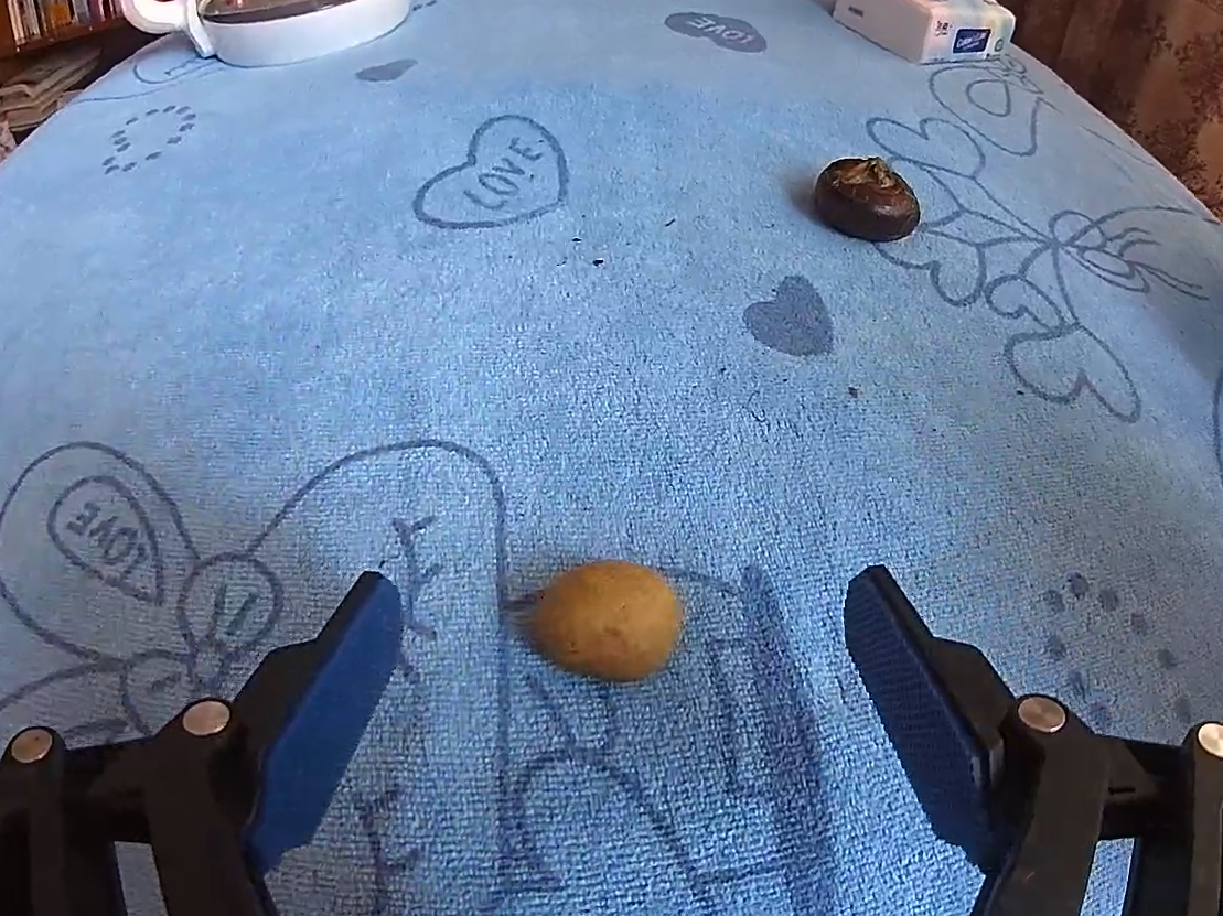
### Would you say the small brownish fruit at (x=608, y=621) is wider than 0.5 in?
yes

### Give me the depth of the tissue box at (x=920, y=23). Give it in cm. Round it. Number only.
39

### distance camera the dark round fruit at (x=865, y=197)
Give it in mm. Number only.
239

